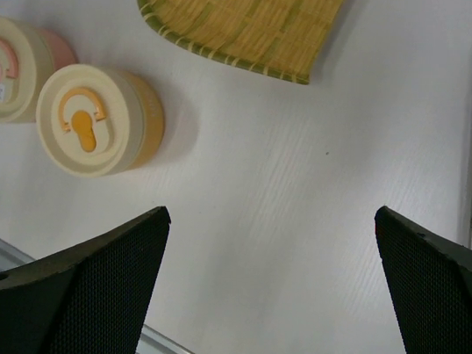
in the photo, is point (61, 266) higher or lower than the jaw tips In the photo, point (61, 266) appears lower than the jaw tips.
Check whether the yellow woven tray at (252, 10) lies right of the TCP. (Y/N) N.
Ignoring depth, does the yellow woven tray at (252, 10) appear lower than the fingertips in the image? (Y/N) N.
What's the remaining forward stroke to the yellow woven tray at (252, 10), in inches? 10.3 inches in the pointing direction.
